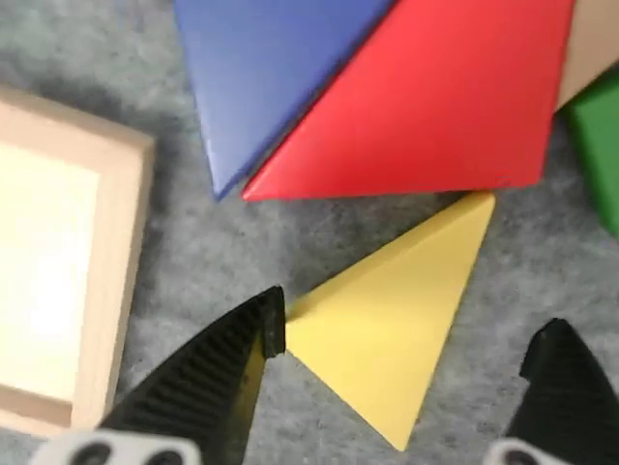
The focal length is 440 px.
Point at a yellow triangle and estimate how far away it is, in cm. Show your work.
Location: (370, 329)
Edge pixels: (331, 279), (451, 323)
Size in pixels = sqrt((451 - 331)^2 + (323 - 279)^2) = 128 px
Real size ≈ 3.6 cm
Depth = focal length * real size / size in pixels = 440 * 3.6 / 128 = 12.4 cm
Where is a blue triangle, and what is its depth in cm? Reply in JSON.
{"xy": [261, 57], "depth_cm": 9.0}
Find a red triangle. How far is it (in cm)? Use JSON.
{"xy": [441, 106], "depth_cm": 9.1}
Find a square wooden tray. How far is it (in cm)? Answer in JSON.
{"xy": [75, 170], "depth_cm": 11.2}
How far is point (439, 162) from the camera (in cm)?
9.7
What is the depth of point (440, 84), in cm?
8.9
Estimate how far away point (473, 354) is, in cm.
13.8
